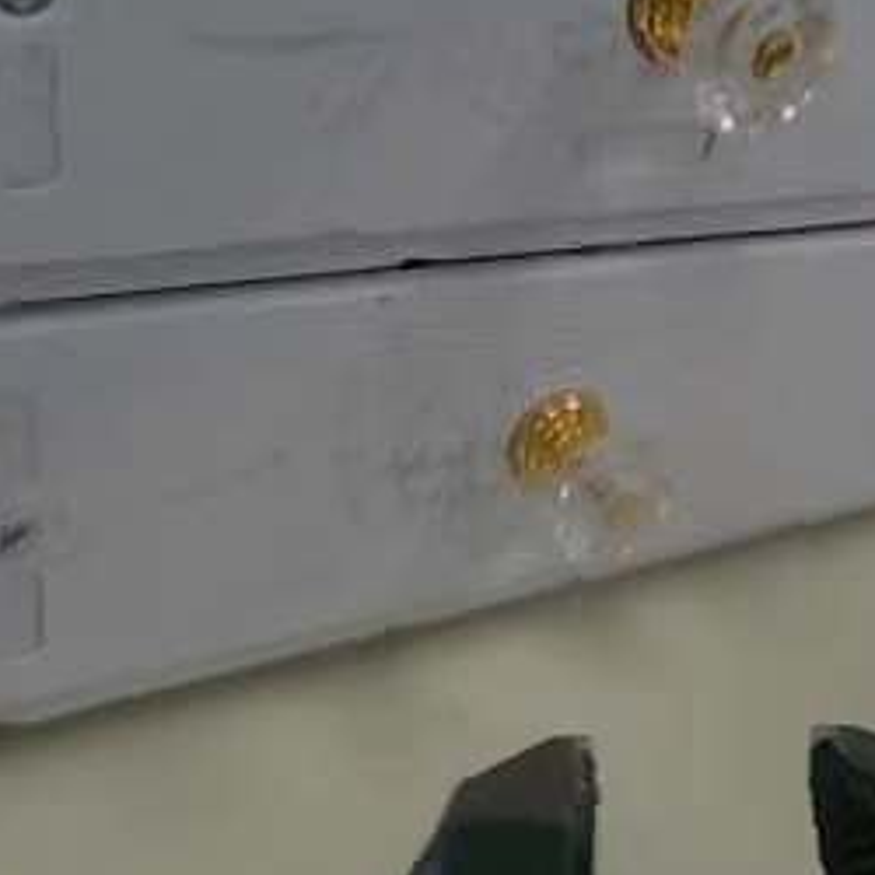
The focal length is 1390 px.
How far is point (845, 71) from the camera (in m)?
0.160
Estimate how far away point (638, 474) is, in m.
0.187
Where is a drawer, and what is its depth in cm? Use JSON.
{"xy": [180, 481], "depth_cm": 14.5}
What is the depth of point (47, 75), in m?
0.110
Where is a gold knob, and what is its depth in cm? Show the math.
Location: (561, 428)
Edge pixels: (516, 469), (601, 396)
Size in pixels = sqrt((601 - 516)^2 + (469 - 396)^2) = 112 px
Physical size: about 1.4 cm
Depth = focal length * physical size / size in pixels = 1390 * 1.4 / 112 = 17.4 cm
